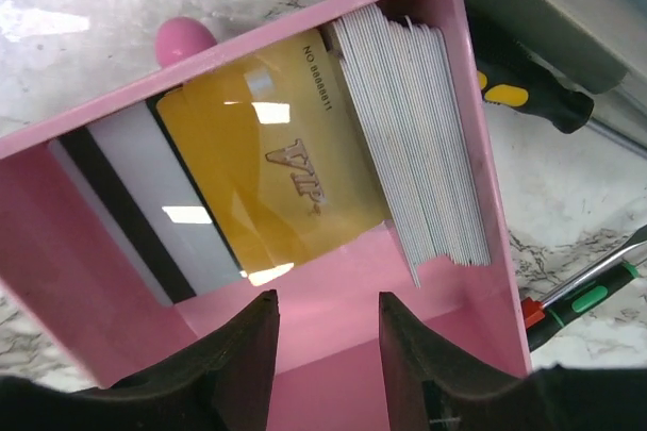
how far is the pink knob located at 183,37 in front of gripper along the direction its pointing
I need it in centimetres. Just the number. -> 6.0
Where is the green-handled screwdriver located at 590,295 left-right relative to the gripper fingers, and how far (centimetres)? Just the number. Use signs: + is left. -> -14.5
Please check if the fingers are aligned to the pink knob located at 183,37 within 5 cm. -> No
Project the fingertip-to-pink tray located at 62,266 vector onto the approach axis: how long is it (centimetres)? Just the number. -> 0.6
